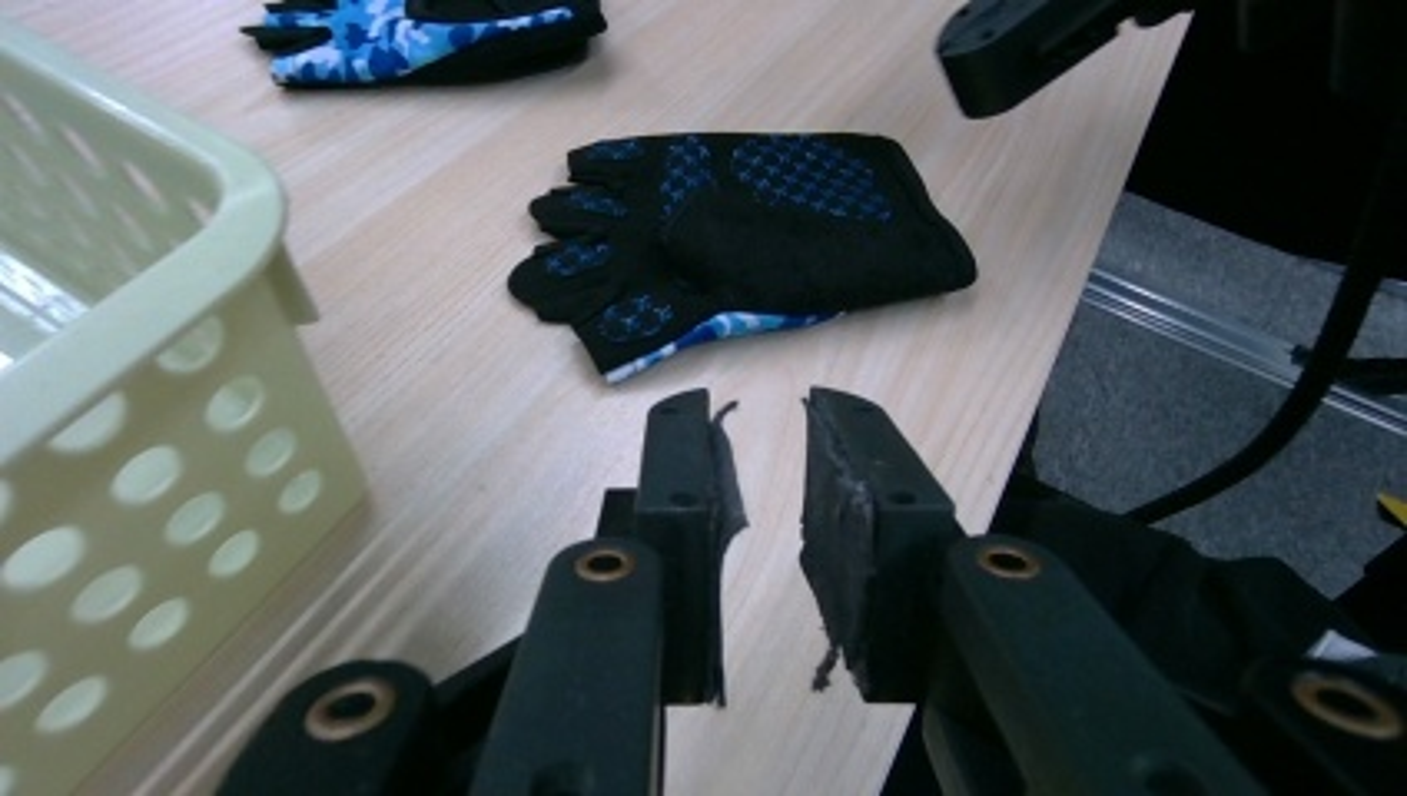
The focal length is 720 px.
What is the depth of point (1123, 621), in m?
0.269
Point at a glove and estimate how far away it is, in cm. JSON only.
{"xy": [735, 233], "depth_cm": 20.1}
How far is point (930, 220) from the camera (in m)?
0.214
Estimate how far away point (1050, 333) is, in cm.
21.3
